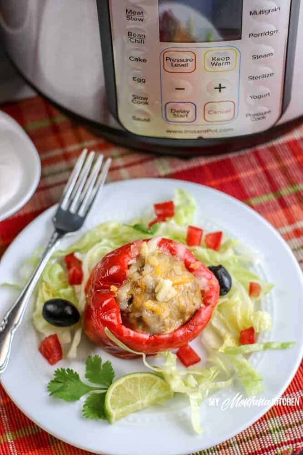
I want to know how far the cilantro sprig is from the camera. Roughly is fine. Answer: 22 in
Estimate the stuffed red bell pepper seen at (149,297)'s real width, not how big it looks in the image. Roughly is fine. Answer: 3 in
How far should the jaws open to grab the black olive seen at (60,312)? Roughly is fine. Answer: 1 in
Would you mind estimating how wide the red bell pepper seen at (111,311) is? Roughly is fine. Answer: 3 in
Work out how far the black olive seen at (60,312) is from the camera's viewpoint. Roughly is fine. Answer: 23 in
